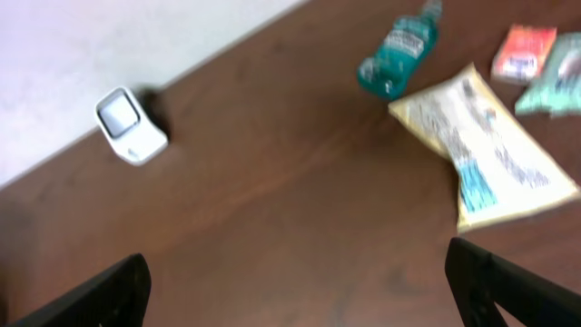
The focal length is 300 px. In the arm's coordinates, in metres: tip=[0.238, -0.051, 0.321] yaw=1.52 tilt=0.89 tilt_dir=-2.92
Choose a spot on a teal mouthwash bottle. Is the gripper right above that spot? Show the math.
Teal mouthwash bottle: pixel (386, 71)
Spot straight below the gripper: (368, 289)
Gap right in the picture ≈ 0.062 m
Gap up in the picture ≈ 0.305 m
Picture right, in the arm's axes = (cos(yaw), sin(yaw)) = (cos(1.52), sin(1.52)) = (0.051, 0.999)
Picture up, in the arm's axes = (-sin(yaw), cos(yaw)) = (-0.999, 0.051)
Move = gap right × picture right + gap up × picture up = 0.062 × (0.051, 0.999) + 0.305 × (-0.999, 0.051) = (-0.302, 0.077) m
Goal = tip + move = (0.238, -0.051) + (-0.302, 0.077) = (-0.064, 0.026) m
Length of the move = √((-0.302)² + 0.077²) = 0.312 m
Lined up (within 0.02 m)? 0.312 ≥ 0.02, so no
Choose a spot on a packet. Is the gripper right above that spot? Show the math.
Packet: pixel (515, 184)
Spot straight below the gripper: (368, 289)
Gap right in the picture ≈ 0.188 m
Gap up in the picture ≈ 0.117 m
Picture right, in the arm's axes = (cos(yaw), sin(yaw)) = (cos(1.52), sin(1.52)) = (0.051, 0.999)
Picture up, in the arm's axes = (-sin(yaw), cos(yaw)) = (-0.999, 0.051)
Move = gap right × picture right + gap up × picture up = 0.188 × (0.051, 0.999) + 0.117 × (-0.999, 0.051) = (-0.107, 0.194) m
Goal = tip + move = (0.238, -0.051) + (-0.107, 0.194) = (0.131, 0.143) m
Length of the move = √((-0.107)² + 0.194²) = 0.222 m
Lined up (within 0.02 m)? 0.222 ≥ 0.02, so no
